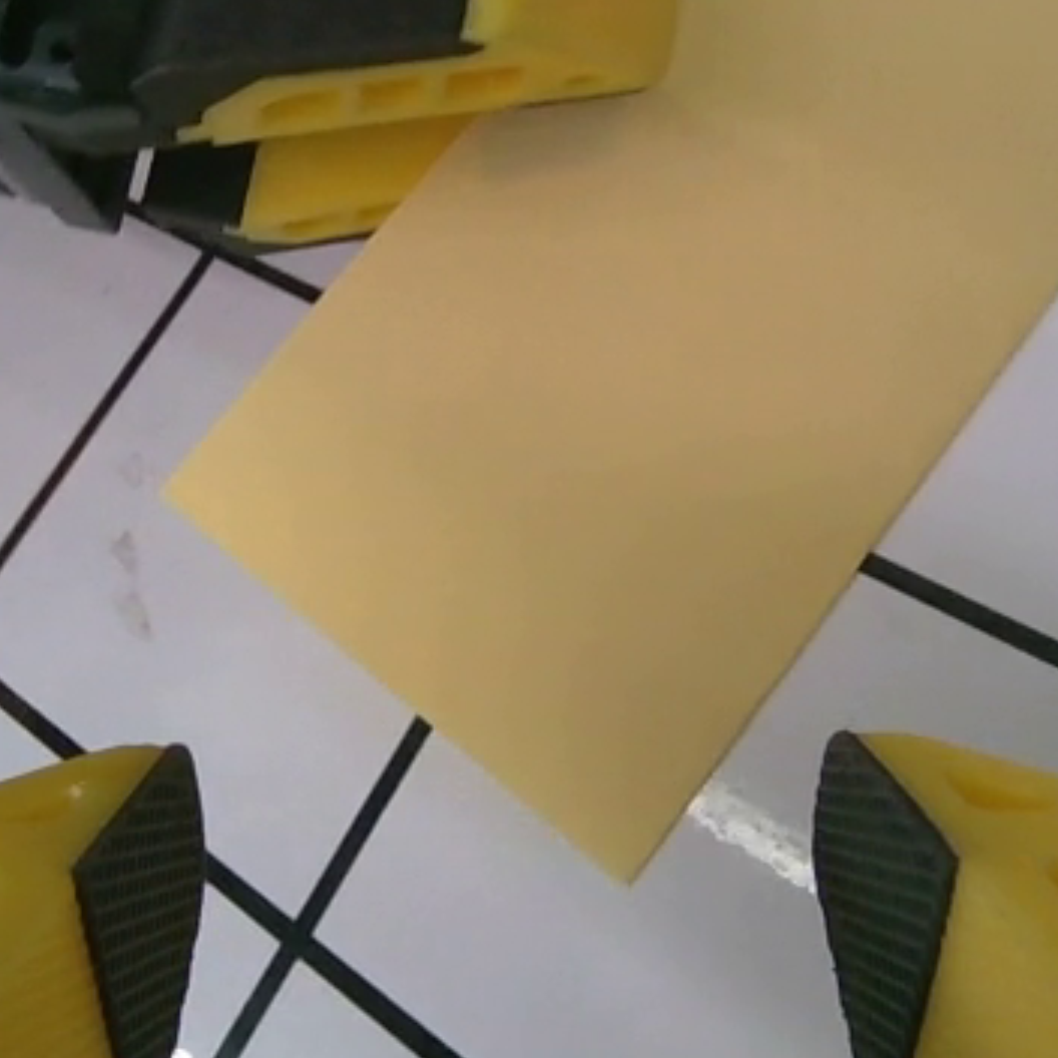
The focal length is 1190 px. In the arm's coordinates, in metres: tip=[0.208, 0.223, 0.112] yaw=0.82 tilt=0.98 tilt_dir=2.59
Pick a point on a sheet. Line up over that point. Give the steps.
Sheet: pixel (725, 353)
Where the gripper would land: (709, 891)
Gap right in the picture ≈ 0.014 m
Gap up in the picture ≈ 0.079 m
Picture right, in the arm's axes = (cos(yaw), sin(yaw)) = (cos(0.82), sin(0.82)) = (0.682, 0.731)
Picture up, in the arm's axes = (-sin(yaw), cos(yaw)) = (-0.731, 0.682)
Move = gap right * picture right + gap up * picture up = 0.014 * (0.682, 0.731) + 0.079 * (-0.731, 0.682) = (-0.048, 0.064) m
Goal = tip + move = (0.208, 0.223) + (-0.048, 0.064) = (0.160, 0.287) m
Length of the move = sqrt((-0.048)^2 + 0.064^2) = 0.080 m
Lined up before moving (within 0.02 m)? 0.080 >= 0.02, so no
